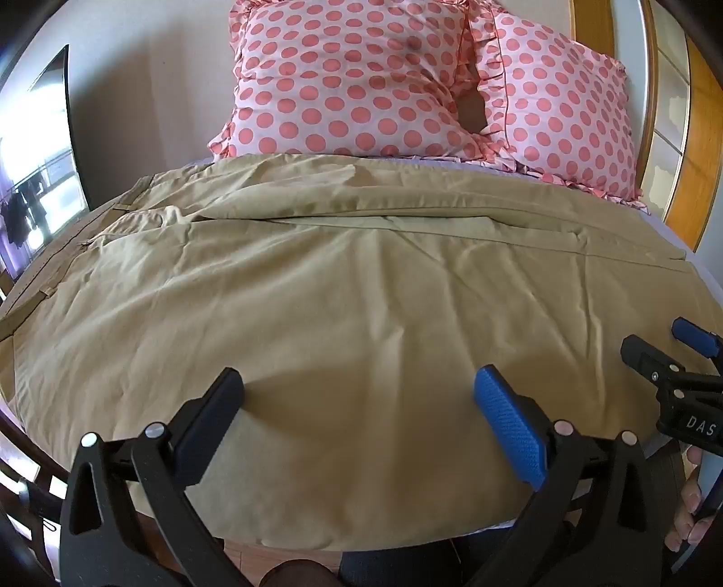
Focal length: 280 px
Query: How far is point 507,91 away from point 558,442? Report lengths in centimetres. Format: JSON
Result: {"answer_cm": 57.0}
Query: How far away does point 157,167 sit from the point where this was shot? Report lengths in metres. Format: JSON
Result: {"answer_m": 0.544}
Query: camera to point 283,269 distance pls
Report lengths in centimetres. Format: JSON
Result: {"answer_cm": 17.3}
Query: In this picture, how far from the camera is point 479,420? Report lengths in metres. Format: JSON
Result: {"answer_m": 0.099}
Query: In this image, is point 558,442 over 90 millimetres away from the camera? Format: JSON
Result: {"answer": false}
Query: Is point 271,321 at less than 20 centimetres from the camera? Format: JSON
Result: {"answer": true}
